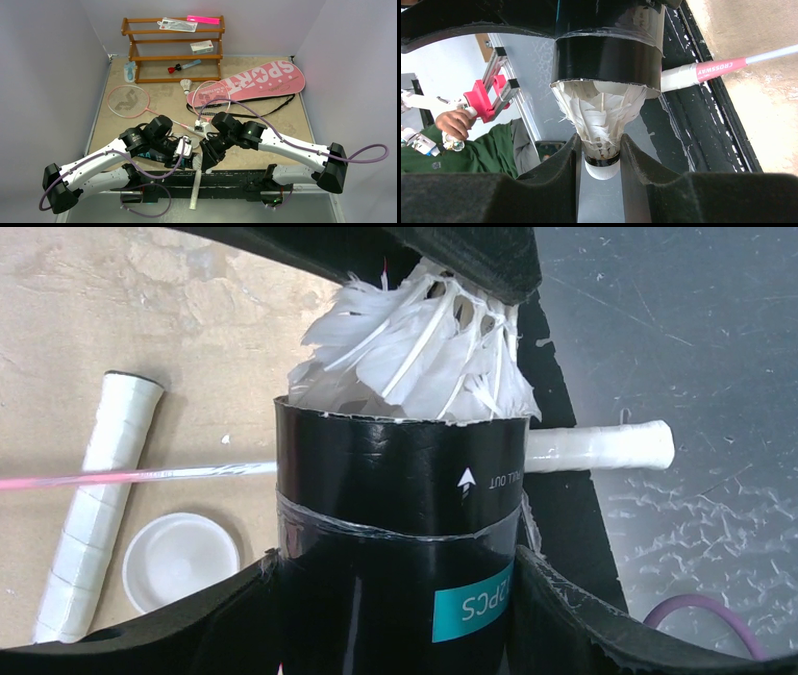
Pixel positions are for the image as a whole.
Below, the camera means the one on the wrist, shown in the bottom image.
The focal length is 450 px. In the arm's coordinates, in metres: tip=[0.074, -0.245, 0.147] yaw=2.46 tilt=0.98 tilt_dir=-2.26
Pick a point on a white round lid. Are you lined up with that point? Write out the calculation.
White round lid: pixel (180, 560)
Where the gripper would land if lowered vertically: (408, 556)
Offset right in the picture ≈ -0.141 m
Offset up in the picture ≈ -0.007 m
Picture right, in the arm's axes = (cos(yaw), sin(yaw)) = (cos(2.46), sin(2.46)) = (-0.777, 0.630)
Picture up, in the arm's axes = (-sin(yaw), cos(yaw)) = (-0.630, -0.777)
Move = offset right × picture right + offset up × picture up = -0.141 × (-0.777, 0.630) + (-0.007) × (-0.630, -0.777) = (0.114, -0.083) m
New position = tip + move = (0.074, -0.245) + (0.114, -0.083) = (0.188, -0.328) m
Distance to move = √(0.114² + (-0.083)²) = 0.141 m
Lined up (within 0.02 m)? 0.141 ≥ 0.02, so no
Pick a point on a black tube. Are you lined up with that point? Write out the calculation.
Black tube: pixel (399, 529)
Where the gripper would land if lowered vertically: (408, 556)
Offset right in the picture ≈ 0.000 m
Offset up in the picture ≈ 0.006 m
Picture right, in the arm's axes = (cos(yaw), sin(yaw)) = (cos(2.46), sin(2.46)) = (-0.777, 0.630)
Picture up, in the arm's axes = (-sin(yaw), cos(yaw)) = (-0.630, -0.777)
Move = offset right × picture right + offset up × picture up = 0.000 × (-0.777, 0.630) + 0.006 × (-0.630, -0.777) = (-0.004, -0.005) m
New position = tip + move = (0.074, -0.245) + (-0.004, -0.005) = (0.070, -0.250) m
Distance to move = √((-0.004)² + (-0.005)²) = 0.006 m
Lined up (within 0.02 m)? 0.006 < 0.02, so yes
